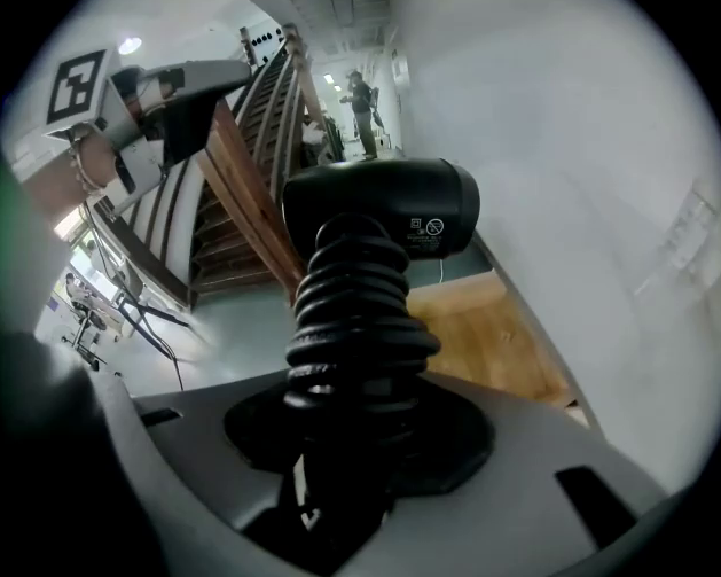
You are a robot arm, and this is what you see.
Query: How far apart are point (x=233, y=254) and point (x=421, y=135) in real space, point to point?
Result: Around 8.0 ft
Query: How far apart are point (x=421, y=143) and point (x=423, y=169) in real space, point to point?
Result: Around 7.9 ft
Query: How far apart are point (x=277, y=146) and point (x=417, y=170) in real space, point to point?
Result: Around 4.4 ft
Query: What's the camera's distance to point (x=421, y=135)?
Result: Around 5.3 ft
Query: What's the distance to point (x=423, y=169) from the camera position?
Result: Around 0.4 ft
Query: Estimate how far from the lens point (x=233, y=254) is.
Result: Around 4.4 ft
